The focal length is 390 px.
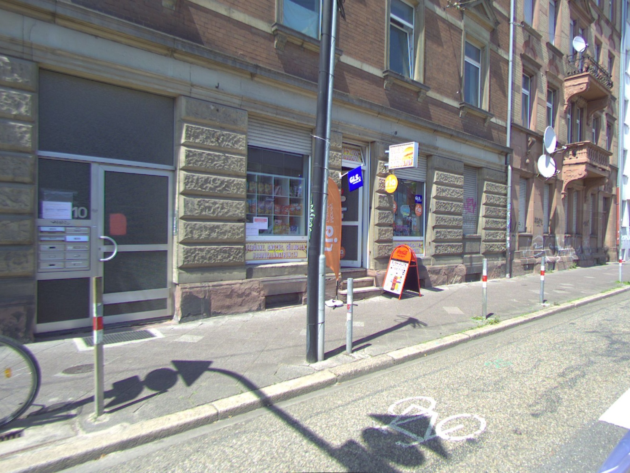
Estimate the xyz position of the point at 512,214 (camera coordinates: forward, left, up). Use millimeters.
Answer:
(12537, -6464, 690)

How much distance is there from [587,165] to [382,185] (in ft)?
36.1

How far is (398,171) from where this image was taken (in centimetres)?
943

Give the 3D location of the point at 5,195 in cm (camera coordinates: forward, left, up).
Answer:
(474, 362, 46)

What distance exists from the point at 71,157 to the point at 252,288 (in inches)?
126

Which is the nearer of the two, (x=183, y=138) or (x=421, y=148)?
(x=183, y=138)

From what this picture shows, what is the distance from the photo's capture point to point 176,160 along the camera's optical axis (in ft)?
19.9

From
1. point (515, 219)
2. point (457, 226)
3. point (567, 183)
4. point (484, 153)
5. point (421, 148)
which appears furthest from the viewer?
point (567, 183)

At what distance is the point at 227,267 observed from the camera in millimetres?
6494

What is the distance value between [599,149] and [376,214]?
12.8m

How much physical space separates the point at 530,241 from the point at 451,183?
5.37 meters

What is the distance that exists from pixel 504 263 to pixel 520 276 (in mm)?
766

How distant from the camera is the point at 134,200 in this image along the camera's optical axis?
5.77 m

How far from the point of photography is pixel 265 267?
6971 millimetres

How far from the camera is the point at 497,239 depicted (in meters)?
12.1

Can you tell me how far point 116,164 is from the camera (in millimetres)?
5672

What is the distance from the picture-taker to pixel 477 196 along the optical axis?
11674mm

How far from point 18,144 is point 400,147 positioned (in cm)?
651

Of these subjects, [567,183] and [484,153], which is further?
[567,183]

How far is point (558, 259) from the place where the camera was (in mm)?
14971

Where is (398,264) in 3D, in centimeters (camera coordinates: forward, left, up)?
(854, -185, -59)

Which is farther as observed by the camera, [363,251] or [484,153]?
[484,153]

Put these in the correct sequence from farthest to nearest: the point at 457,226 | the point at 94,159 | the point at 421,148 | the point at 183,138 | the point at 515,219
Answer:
the point at 515,219 → the point at 457,226 → the point at 421,148 → the point at 183,138 → the point at 94,159
